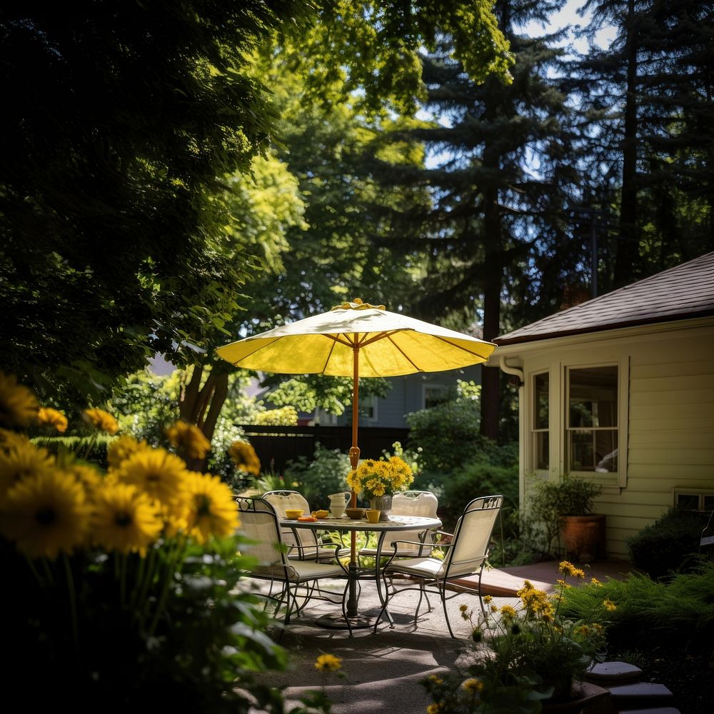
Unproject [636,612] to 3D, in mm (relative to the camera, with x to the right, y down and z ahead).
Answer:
(1904, 1743, 5016)

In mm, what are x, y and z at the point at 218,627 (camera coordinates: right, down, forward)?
(-315, 614, 1669)

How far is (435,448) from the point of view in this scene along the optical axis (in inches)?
600

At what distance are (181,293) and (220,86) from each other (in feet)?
4.59

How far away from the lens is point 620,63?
18078 millimetres

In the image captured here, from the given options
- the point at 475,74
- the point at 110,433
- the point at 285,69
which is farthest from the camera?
the point at 285,69

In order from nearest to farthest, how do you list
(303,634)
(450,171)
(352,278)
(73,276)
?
(73,276)
(303,634)
(450,171)
(352,278)

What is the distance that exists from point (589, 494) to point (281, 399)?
1211 cm

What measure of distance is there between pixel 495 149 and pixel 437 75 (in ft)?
8.96

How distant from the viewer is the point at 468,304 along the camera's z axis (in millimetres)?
18188

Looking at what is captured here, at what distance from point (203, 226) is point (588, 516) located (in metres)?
6.26

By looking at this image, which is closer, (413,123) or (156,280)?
(156,280)

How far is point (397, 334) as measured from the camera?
22.8 ft

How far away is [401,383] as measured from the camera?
90.4 ft

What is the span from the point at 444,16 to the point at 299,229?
12650mm

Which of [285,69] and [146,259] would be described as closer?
[146,259]

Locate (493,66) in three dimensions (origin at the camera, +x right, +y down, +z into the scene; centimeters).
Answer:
(159, -338, 856)

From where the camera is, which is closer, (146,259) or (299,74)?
(146,259)

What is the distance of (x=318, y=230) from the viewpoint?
20.8 m

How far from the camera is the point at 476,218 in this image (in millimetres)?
18156

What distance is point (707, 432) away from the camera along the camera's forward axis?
8250 millimetres

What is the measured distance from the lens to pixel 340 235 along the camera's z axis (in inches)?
826

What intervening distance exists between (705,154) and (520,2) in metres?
5.58
